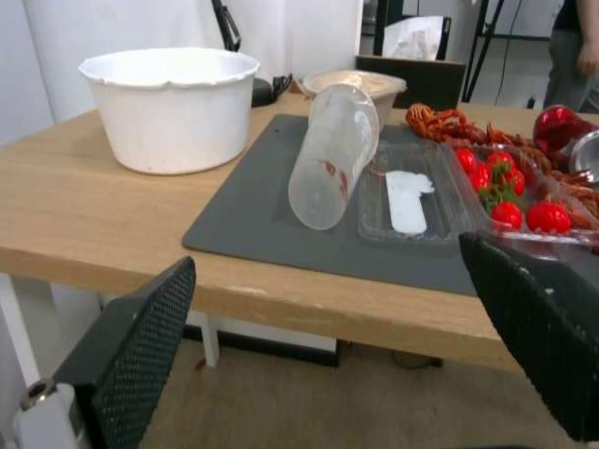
the point at 143,365 further from lens than the point at 456,407
Answer yes or no.
Answer:
no
Please report the distance between the lens and the point at 381,394. Answer in cm. Reply in plain English.
Answer:
The depth is 110.8 centimeters.
How far from the camera would you say the point at 426,152 is, in cm? Reply in plain English.
Answer:
I'd estimate 43.7 centimeters.
Tell me the distance from the viewpoint to the point at 35,221. Answer in cm. Reply in plain English.
Answer:
Looks like 32.3 centimeters.
From where the camera sits, does the point at 443,256 lie nearer than the point at 526,437? Answer yes or no.
Answer:
yes
